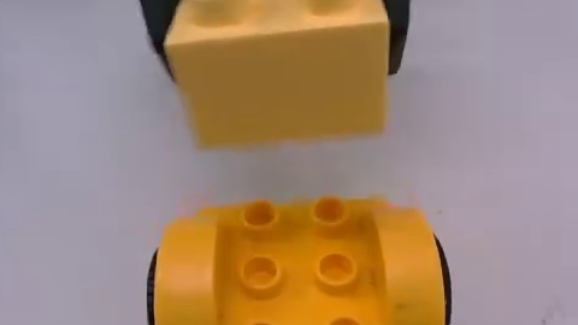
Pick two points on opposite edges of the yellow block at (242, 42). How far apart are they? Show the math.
Actual size ≈ 3.1 cm
Edges: (165, 45), (386, 38)
Size in pixels = √((386 - 165)² + (45 - 38)²) = 221 px
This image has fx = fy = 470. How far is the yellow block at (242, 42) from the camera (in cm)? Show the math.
Depth = focal length × actual size / size in pixels = 470 × 3.1 / 221 = 6.6 cm
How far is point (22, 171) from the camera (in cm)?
15.7
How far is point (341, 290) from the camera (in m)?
0.095
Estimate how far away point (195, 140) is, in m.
0.077
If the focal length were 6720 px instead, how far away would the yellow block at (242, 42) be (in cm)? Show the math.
Depth = focal length × actual size / size in pixels = 6720 × 3.1 / 221 = 94.3 cm
